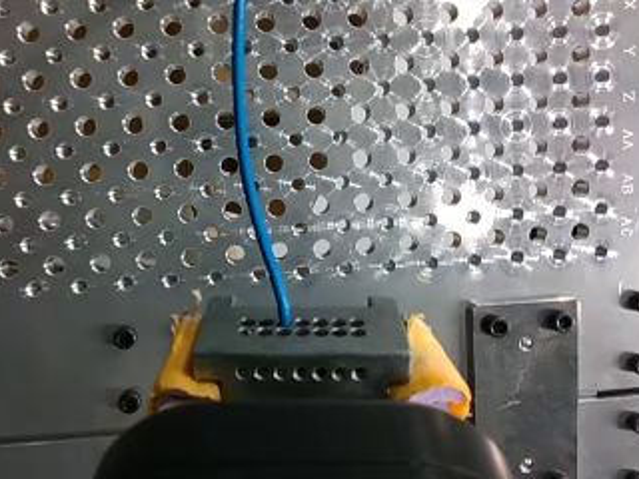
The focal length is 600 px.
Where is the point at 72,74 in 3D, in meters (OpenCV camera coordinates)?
(-0.106, -0.071, 0.256)

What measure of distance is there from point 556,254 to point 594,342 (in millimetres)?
47

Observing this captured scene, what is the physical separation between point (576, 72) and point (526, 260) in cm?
8.7

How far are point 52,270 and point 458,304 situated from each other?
7.33 inches

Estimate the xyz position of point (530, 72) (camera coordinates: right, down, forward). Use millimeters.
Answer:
(94, -74, 277)

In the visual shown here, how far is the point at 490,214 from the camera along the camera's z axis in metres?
0.281

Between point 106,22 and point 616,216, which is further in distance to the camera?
point 616,216

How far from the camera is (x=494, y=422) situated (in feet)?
0.943

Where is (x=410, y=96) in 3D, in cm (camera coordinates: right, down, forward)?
(4.0, -6.3, 27.2)

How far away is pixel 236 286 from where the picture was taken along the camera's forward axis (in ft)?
0.894

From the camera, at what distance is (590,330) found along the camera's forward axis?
0.292m

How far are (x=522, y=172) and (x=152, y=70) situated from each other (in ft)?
0.561

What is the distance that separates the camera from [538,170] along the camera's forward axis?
0.923ft

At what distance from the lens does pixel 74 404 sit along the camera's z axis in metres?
0.270

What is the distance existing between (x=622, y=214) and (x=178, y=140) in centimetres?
20.6

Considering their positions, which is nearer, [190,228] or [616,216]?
[190,228]

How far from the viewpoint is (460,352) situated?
287 millimetres

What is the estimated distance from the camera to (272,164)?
0.895ft

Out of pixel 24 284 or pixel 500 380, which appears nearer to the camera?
pixel 24 284

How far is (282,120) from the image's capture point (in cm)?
26.7

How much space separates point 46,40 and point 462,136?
18.5 centimetres
